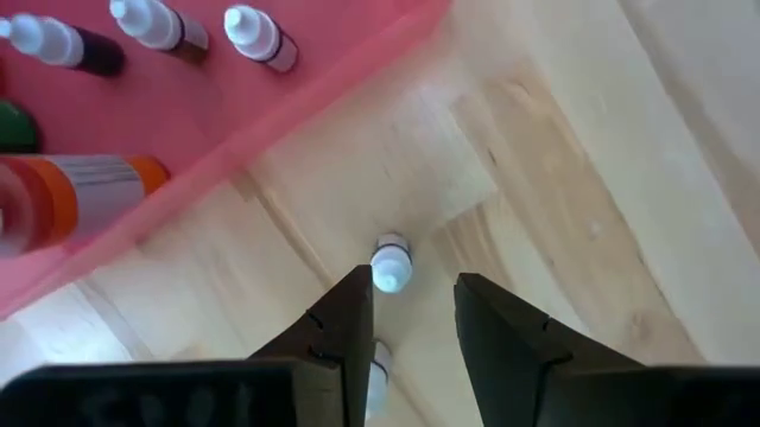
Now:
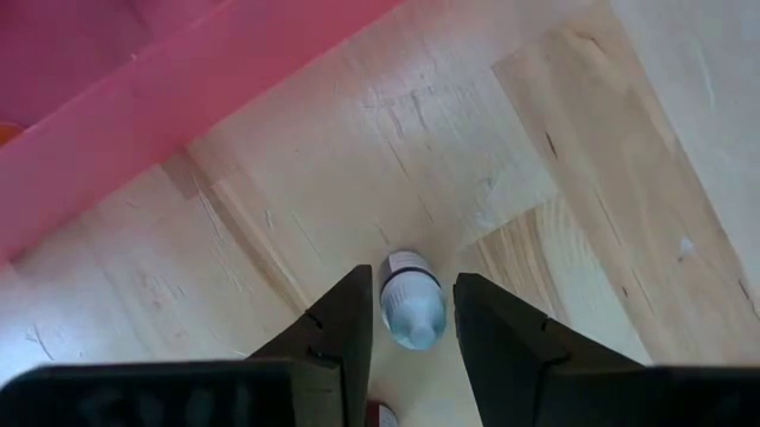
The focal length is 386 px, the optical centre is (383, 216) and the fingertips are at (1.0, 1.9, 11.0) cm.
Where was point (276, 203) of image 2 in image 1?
[303, 202]
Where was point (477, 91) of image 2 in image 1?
[439, 123]
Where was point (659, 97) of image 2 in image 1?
[570, 122]
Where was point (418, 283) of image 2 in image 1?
[395, 252]
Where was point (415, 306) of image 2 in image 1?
[391, 264]
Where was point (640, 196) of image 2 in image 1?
[559, 193]
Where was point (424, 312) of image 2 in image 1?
[397, 268]
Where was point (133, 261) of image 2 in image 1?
[211, 243]
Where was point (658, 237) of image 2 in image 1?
[574, 223]
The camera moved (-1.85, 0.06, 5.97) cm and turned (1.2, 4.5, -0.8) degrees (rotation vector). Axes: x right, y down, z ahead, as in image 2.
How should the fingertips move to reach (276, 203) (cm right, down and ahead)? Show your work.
Match in image 1: (303, 202)
Lens distortion: small
Without the rotation = (303, 202) rotated by (-1.2, -4.5, 0.8) degrees = (271, 209)
Disparity in y = 209 - 203 = 6 px, too small to triangulate
Depth ≈ 13.1 cm
Right of the camera = (x - centre x) · depth / focal length = (276 - 383) · 13.1 / 386 = -3.6 cm
Down from the camera = (y - centre y) · depth / focal length = (203 - 216) · 13.1 / 386 = -0.4 cm
Offset = (right, down, depth) - fingertips = (-3.6, -0.4, 13.1) - (1.0, 1.9, 11.0) = (-4.6, -2.3, 2.1) cm
Between the fingers? no
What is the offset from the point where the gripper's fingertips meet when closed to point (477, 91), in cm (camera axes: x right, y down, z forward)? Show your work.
Match in image 1: (439, 123)
Lens distortion: small
Without the rotation = (439, 123) rotated by (-1.2, -4.5, 0.8) degrees = (409, 133)
Disparity in x = 409 - 477 = -68 px
Pixels from centre = 409 - 383 = 26 px
Depth = (focal length · move right - pixels from centre · move ahead) / disparity = (386 · (-1.85) - 26 · 5.97) / (-68) = (-714.1 - 155.22) / (-68) = -869.32 / (-68) = 12.8 cm
Right of the camera = (x - centre x) · depth / focal length = (477 - 383) · 12.8 / 386 = 3.1 cm
Down from the camera = (y - centre y) · depth / focal length = (91 - 216) · 12.8 / 386 = -4.1 cm
Offset = (right, down, depth) - fingertips = (3.1, -4.1, 12.8) - (1.0, 1.9, 11.0) = (2.1, -6.0, 1.8) cm
Between the fingers? no
